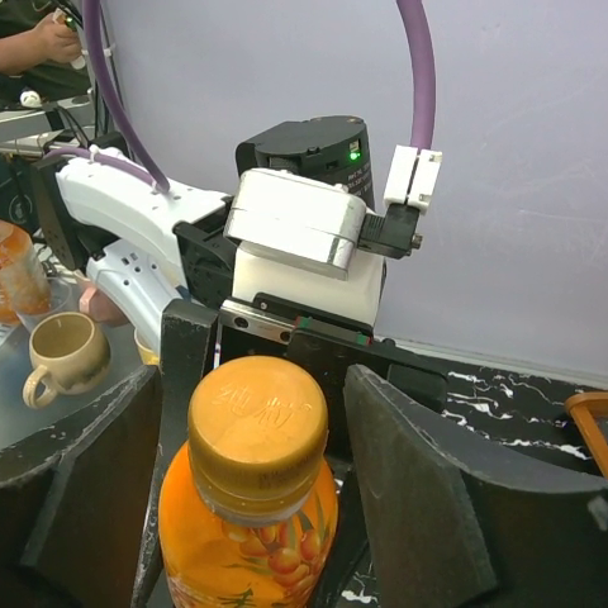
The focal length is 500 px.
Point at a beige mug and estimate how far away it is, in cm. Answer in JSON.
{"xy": [70, 354], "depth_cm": 62.3}
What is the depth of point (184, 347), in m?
0.194
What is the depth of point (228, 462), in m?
0.126
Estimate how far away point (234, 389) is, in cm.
14.1
